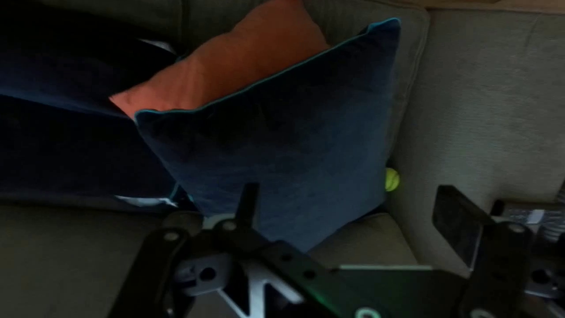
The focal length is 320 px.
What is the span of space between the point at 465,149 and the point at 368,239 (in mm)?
295

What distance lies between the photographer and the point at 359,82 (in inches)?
19.39

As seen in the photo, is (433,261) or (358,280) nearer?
(358,280)

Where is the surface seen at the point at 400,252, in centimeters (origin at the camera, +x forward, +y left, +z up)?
(78.2, -27.9, -22.4)

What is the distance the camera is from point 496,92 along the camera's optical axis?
0.65m

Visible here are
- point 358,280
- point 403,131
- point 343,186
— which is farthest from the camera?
point 403,131

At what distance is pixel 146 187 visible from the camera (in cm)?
65.9

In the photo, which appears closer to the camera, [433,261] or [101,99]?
[101,99]

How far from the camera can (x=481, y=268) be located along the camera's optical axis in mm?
89

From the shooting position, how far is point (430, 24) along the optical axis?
0.73 m

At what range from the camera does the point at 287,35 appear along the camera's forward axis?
0.60 metres

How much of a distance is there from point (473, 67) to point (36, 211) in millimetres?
964

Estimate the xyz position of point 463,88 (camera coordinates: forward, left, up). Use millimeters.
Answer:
(682, -376, 151)

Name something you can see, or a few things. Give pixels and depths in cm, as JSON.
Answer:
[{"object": "orange fabric pillow", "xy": [247, 53], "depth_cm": 57.8}, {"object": "yellow-green ball", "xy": [392, 179], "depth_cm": 83.3}]

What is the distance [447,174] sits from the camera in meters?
0.72

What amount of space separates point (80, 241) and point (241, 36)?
52.6 centimetres

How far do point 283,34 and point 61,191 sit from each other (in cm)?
52.4

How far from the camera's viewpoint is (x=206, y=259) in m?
0.11
